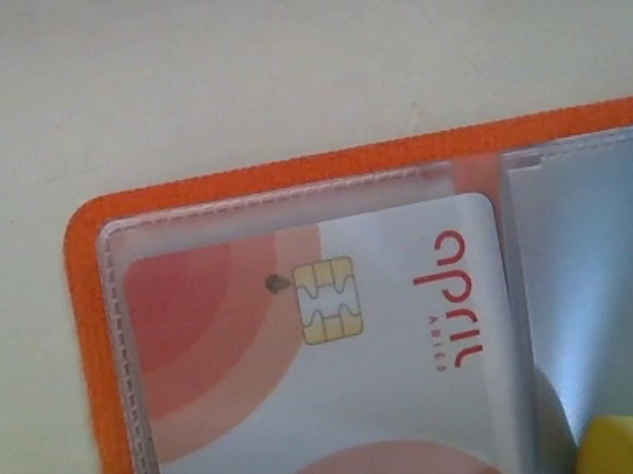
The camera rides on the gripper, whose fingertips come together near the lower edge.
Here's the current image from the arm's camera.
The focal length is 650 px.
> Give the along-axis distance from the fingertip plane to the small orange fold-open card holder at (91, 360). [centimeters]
0.8 cm along the approach axis.
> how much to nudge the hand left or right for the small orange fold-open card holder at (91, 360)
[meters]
That's 0.023 m to the left.
